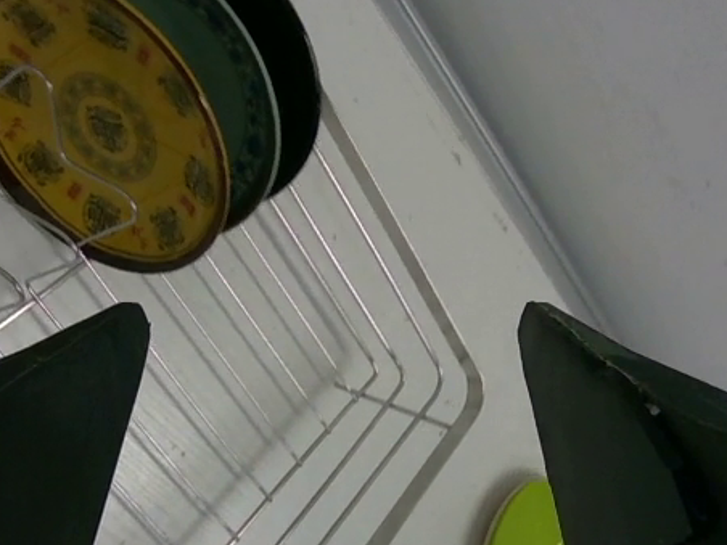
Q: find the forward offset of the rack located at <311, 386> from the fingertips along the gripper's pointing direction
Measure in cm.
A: 12.6
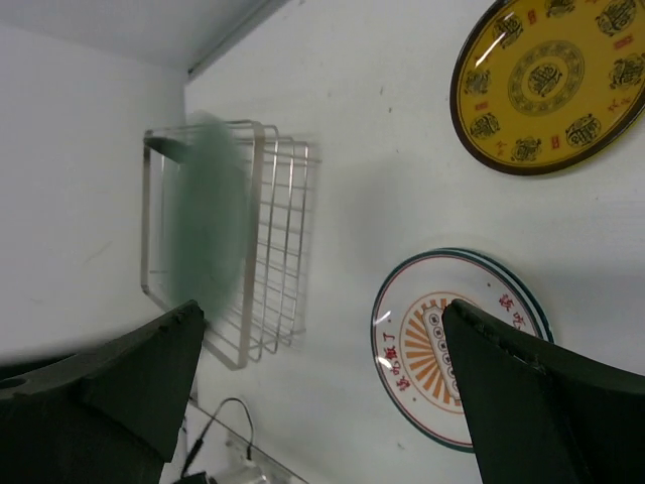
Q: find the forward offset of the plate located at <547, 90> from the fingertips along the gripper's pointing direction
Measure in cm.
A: 20.0
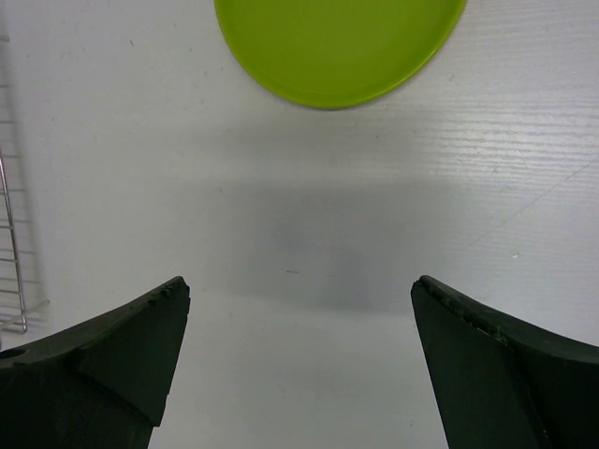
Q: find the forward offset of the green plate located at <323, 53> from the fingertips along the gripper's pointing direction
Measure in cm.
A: 15.1
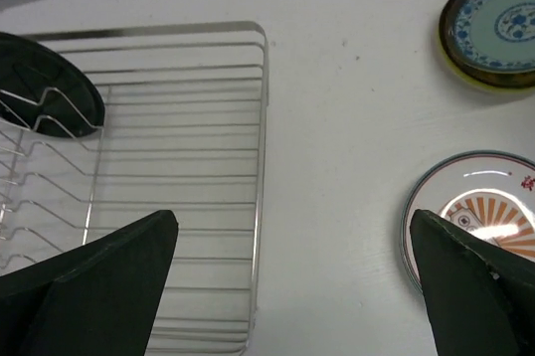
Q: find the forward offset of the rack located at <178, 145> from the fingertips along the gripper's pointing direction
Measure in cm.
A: 23.8
